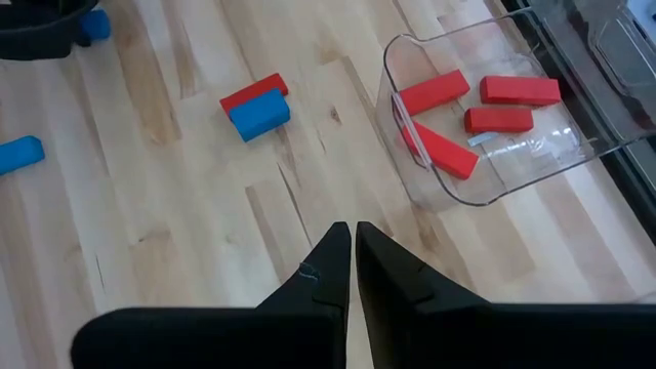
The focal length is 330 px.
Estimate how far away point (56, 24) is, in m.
0.302
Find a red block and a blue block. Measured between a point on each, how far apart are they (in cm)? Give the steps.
Red block: at (443, 88), depth ≈ 38.9 cm
Blue block: at (258, 116), depth ≈ 35.8 cm
Difference in the image plane ≈ 21.3 cm
Depth difference = 38.9 - 35.8 = 3.1 cm
Total distance = √(difference in the image plane² + depth difference²) = √(21.3² + 3.1²) = 21.5 cm
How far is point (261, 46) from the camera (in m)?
0.412
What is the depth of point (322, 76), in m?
0.406
